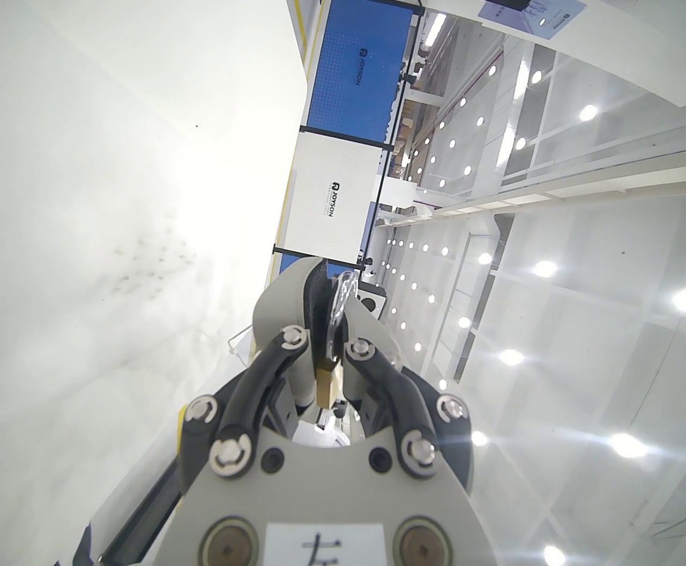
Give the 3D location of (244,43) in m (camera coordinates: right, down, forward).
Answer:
(-0.098, -0.263, 0.265)

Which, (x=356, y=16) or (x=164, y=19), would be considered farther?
(x=356, y=16)

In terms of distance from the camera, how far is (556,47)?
95.40 inches

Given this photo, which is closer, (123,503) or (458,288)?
(123,503)

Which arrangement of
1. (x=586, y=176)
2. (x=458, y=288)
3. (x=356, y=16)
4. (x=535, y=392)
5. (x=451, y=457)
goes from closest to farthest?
(x=451, y=457) → (x=356, y=16) → (x=586, y=176) → (x=535, y=392) → (x=458, y=288)

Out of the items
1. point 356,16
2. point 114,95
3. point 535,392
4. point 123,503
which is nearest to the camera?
point 114,95

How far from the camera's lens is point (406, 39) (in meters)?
2.623

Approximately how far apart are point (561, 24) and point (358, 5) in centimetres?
206.6

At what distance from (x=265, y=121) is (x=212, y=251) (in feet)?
0.730

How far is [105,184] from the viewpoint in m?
0.155

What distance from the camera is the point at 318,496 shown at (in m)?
0.054

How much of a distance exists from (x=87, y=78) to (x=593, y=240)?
17.948 feet

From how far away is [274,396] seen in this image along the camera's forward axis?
8.0 centimetres

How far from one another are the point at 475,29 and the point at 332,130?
551.0 centimetres

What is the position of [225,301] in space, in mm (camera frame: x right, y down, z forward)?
(-178, 30, 421)

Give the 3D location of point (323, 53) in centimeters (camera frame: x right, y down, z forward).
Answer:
(-11.1, -254.3, 271.3)

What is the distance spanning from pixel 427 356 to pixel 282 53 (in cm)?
686.3

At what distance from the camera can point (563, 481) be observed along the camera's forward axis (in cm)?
344.1

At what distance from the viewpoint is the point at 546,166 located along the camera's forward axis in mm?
4061

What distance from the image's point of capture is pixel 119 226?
6.85 inches

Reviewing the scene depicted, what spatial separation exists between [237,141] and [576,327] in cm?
515.3

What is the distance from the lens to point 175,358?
0.306 m
